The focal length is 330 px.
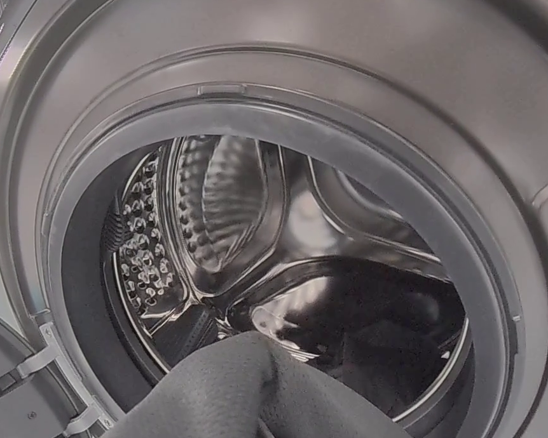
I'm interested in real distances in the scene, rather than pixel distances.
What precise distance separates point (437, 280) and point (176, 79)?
16.29 inches

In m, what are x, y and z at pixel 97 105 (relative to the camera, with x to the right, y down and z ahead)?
(-0.098, -0.067, 0.167)

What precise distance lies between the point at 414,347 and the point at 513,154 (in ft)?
1.220

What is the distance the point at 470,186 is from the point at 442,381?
0.173 metres

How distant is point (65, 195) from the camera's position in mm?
185

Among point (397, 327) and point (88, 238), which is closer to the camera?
point (88, 238)

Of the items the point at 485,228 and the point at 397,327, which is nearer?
the point at 485,228

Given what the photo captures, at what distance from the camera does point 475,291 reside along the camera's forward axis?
0.127 m

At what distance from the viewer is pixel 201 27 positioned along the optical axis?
0.446 feet

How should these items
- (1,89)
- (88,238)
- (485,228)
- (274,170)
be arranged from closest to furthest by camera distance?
(485,228) → (1,89) → (88,238) → (274,170)

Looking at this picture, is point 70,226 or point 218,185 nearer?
point 70,226

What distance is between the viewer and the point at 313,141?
131 mm

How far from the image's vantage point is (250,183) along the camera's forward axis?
0.473 m

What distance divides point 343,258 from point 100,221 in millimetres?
314

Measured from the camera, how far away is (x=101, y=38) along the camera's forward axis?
0.150 meters

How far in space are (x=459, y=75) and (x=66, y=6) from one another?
19.2cm

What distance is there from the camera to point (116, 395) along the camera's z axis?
9.98 inches

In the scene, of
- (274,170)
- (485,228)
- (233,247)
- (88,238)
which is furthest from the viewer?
(233,247)

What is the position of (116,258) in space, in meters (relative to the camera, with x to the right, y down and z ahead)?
(-0.152, 0.038, 0.295)

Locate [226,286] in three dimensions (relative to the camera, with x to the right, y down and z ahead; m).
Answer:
(-0.077, 0.111, 0.532)

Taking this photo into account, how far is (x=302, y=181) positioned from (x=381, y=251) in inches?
5.37

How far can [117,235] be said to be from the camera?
261mm

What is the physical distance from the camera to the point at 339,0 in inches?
4.57
